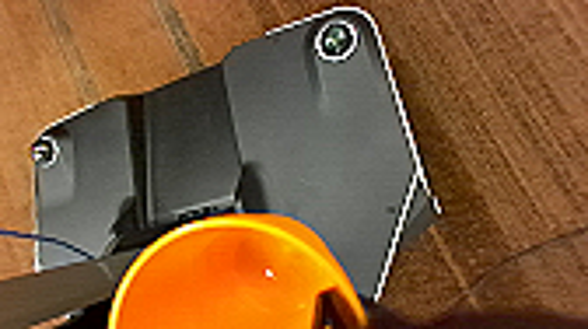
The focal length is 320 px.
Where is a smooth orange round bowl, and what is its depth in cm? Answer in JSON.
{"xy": [239, 271], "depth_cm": 15.7}
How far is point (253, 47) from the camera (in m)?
0.465
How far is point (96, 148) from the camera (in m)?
0.536
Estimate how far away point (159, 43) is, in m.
0.825
